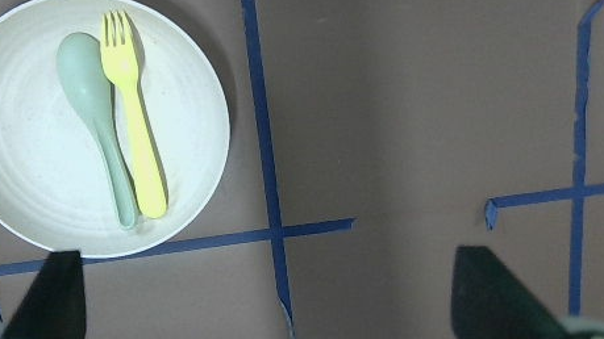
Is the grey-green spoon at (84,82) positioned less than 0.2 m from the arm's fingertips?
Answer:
Nope.
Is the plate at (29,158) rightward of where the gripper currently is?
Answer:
Nope.
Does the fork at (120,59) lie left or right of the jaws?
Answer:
From what I can see, left.
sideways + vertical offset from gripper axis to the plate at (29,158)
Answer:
Move 0.165 m to the left and 0.057 m down.
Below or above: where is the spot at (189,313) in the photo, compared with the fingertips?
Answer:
In the photo, the spot at (189,313) is below the fingertips.
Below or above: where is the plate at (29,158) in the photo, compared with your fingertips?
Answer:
In the photo, the plate at (29,158) is above the fingertips.
